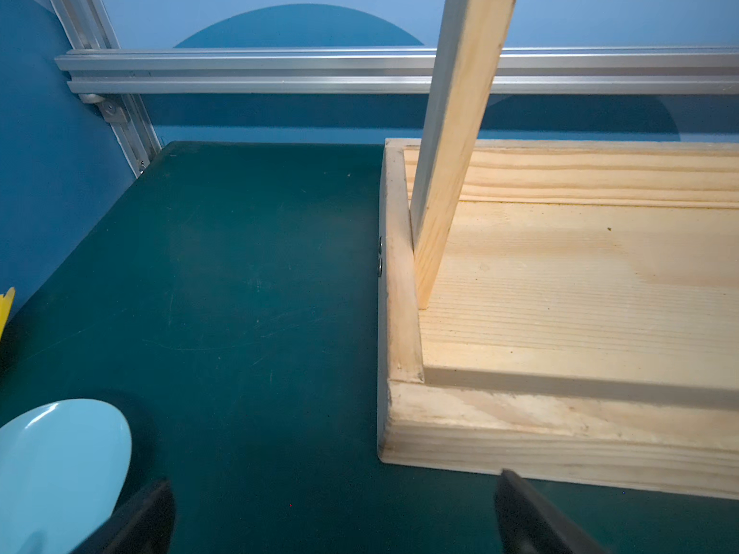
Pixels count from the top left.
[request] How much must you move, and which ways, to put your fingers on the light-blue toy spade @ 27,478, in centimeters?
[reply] 14.7 left, 5.5 down and 3.8 forward
